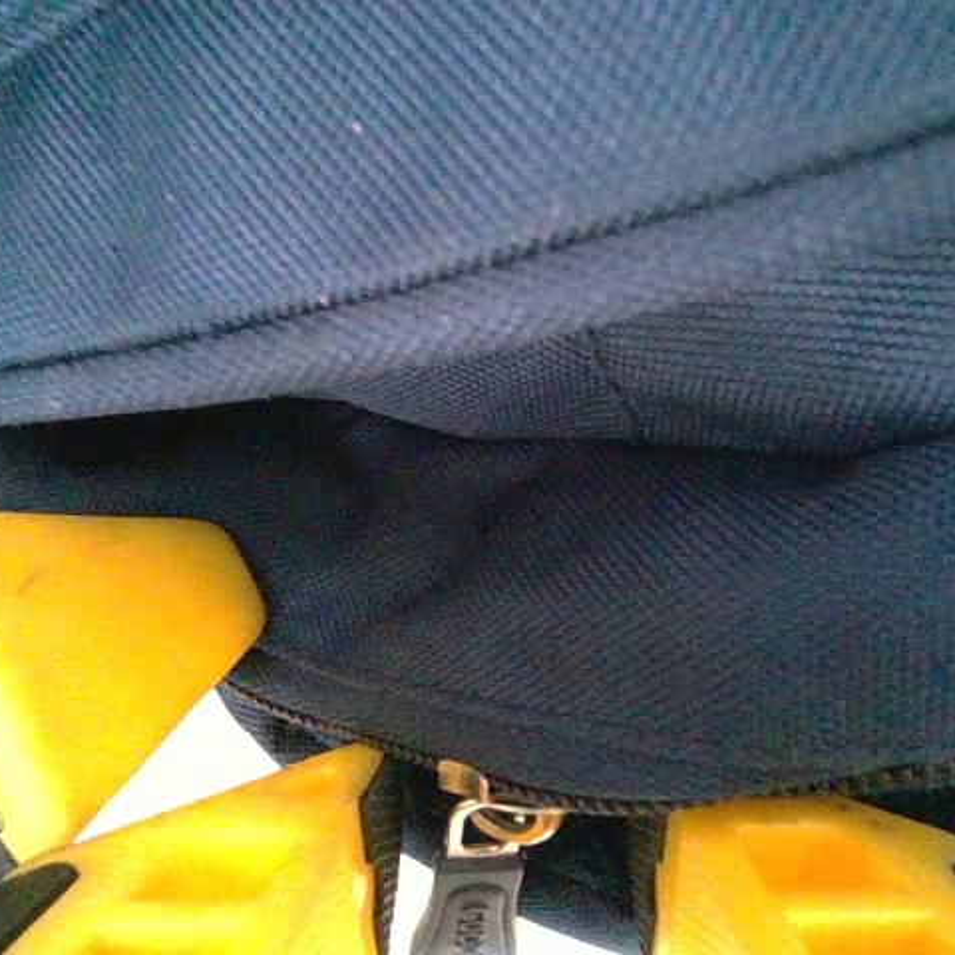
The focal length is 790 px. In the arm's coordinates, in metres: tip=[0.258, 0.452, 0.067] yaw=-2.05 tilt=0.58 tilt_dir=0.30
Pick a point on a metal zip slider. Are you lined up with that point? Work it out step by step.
Metal zip slider: at (468, 920)
Going straight down, the gripper lands at: (517, 781)
Error right in the picture ≈ 0.000 m
Error up in the picture ≈ -0.010 m
Picture right, in the arm's axes = (cos(yaw), sin(yaw)) = (cos(-2.05), sin(-2.05)) = (-0.461, -0.887)
Picture up, in the arm's axes = (-sin(yaw), cos(yaw)) = (0.887, -0.461)
Move = error right × picture right + error up × picture up = 0.000 × (-0.461, -0.887) + (-0.010) × (0.887, -0.461) = (-0.009, 0.005) m
Target = tip + move = (0.258, 0.452) + (-0.009, 0.005) = (0.249, 0.457) m
Length of the move = √((-0.009)² + 0.005²) = 0.010 m
Lined up (within 0.02 m)? 0.010 < 0.02, so yes
